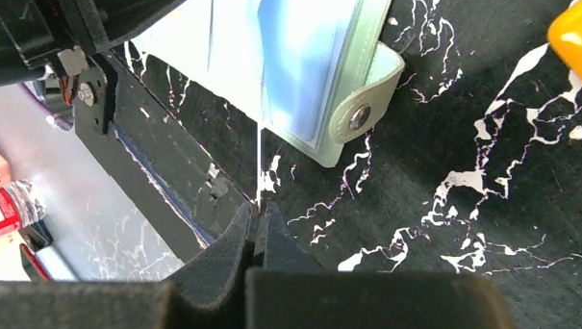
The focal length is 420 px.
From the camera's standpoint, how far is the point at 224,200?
0.28m

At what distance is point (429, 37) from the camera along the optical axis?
151 mm

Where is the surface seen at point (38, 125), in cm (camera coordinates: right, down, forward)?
(-29.0, -4.5, 47.0)

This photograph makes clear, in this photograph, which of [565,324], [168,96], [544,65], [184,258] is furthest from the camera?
[184,258]

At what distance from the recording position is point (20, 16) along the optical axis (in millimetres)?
115

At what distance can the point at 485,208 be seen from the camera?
16.0 centimetres

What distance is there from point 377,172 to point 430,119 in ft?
0.12

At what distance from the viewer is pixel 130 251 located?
16.59 inches

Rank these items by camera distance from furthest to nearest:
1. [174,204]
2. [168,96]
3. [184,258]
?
[184,258] > [174,204] > [168,96]

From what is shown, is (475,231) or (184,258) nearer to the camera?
(475,231)

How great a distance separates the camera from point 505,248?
0.16 metres

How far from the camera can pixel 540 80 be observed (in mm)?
133

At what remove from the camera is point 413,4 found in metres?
0.15

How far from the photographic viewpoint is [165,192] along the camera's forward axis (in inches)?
12.61

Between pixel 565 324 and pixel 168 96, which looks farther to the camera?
pixel 168 96

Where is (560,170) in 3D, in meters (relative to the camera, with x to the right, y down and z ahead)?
(0.089, 0.002, 0.139)

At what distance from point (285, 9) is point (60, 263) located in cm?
59.4

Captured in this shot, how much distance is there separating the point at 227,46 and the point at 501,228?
0.15 meters

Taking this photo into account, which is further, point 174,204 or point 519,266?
point 174,204

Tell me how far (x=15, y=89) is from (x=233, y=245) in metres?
0.51

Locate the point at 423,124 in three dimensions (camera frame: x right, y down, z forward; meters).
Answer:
(0.052, -0.016, 0.164)

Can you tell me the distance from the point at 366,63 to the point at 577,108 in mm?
73

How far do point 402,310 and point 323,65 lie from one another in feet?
0.52
